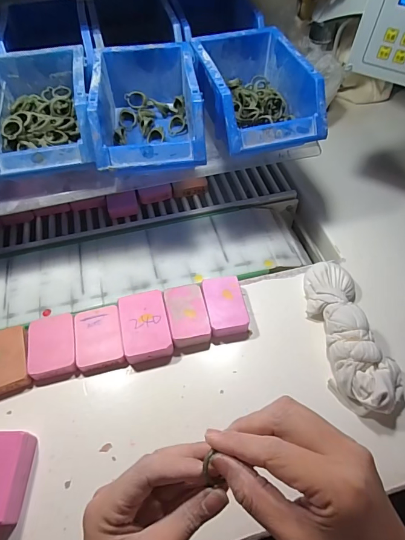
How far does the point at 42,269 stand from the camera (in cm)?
47.3

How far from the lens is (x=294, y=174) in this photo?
1.922ft

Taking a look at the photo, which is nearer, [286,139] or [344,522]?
[344,522]

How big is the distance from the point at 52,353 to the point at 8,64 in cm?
36.7

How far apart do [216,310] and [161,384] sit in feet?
0.336

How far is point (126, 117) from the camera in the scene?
47.8cm

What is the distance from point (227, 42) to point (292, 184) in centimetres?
22.5

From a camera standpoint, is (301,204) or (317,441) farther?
(301,204)

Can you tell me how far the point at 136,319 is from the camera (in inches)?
16.11

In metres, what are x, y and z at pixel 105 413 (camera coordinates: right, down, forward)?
(-0.103, 0.152, 0.375)

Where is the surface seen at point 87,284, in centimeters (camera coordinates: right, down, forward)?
(-14.9, 1.9, 45.6)

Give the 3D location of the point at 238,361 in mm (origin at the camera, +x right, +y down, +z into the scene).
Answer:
(41, 105, 405)

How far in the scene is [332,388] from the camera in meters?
0.382

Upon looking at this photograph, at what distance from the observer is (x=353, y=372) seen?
36.2cm

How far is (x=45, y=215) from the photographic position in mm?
537

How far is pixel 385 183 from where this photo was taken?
59.5cm

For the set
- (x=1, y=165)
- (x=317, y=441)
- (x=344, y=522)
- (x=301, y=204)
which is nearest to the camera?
(x=344, y=522)

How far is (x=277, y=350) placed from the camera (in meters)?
0.411

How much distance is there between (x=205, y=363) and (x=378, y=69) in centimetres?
40.2

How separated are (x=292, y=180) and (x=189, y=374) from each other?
35.8 centimetres

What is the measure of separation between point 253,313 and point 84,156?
269 millimetres

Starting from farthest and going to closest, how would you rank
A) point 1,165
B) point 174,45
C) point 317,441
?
point 174,45, point 1,165, point 317,441
